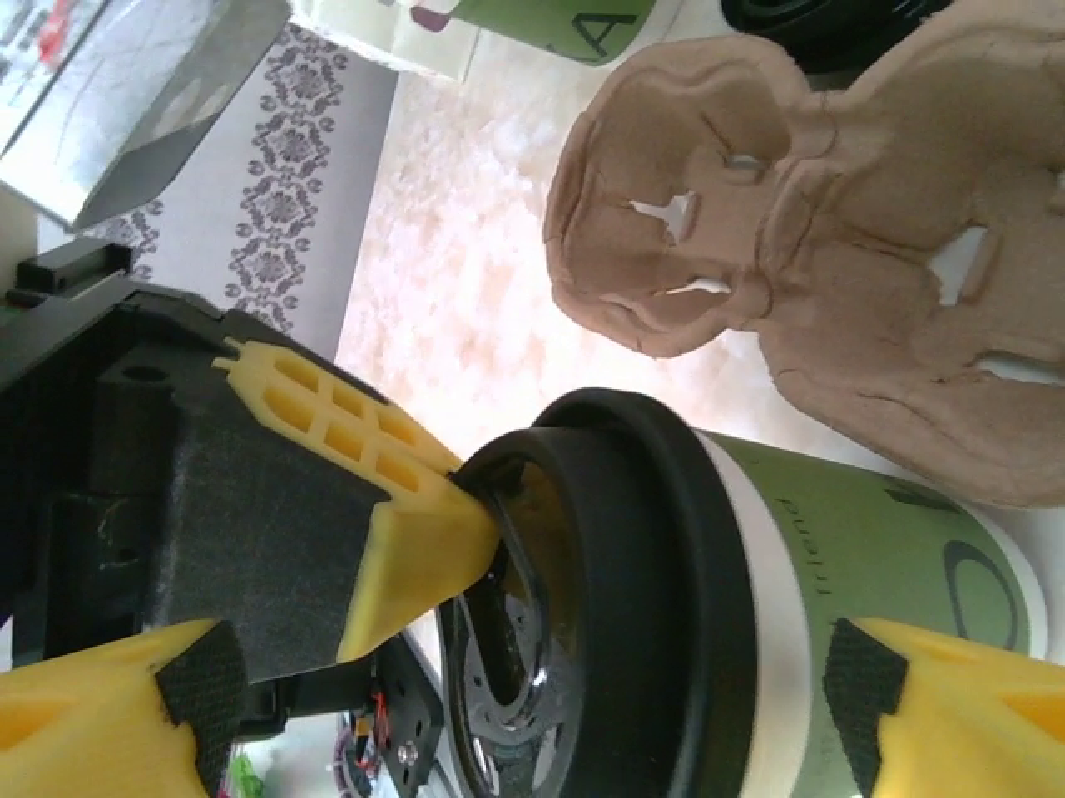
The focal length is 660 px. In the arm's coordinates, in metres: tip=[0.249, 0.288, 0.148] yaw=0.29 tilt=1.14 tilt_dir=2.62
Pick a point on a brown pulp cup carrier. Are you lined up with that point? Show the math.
Brown pulp cup carrier: at (832, 251)
Where the gripper would land if lowered straight down: (561, 651)
Error right in the image ≈ -0.009 m (measured parallel to the ground, though from here the point appears right of the landing spot)
Error up in the image ≈ 0.100 m
Image right, in the arm's axes = (cos(yaw), sin(yaw)) = (cos(0.29), sin(0.29)) = (0.958, 0.286)
Image up, in the arm's axes = (-sin(yaw), cos(yaw)) = (-0.286, 0.958)
Move = error right · image right + error up · image up = -0.009 · (0.958, 0.286) + 0.100 · (-0.286, 0.958) = (-0.037, 0.093) m
Goal = tip + move = (0.249, 0.288) + (-0.037, 0.093) = (0.212, 0.381) m
Length of the move = √((-0.037)² + 0.093²) = 0.100 m
Lined up (within 0.02 m)? 0.100 ≥ 0.02, so no
